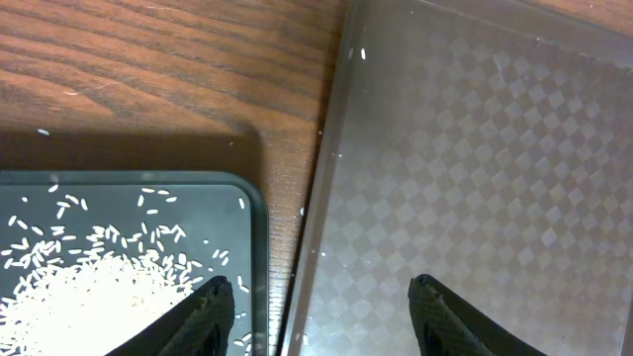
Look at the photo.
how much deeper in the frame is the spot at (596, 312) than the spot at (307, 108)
That's about 4.9 cm.
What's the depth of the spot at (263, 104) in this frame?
It's roughly 20.8 cm from the lens.
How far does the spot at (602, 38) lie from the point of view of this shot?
Roughly 25.3 cm.
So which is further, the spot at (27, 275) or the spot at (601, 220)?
The spot at (601, 220) is deeper.
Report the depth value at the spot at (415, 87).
Somewhere near 22.5 cm.
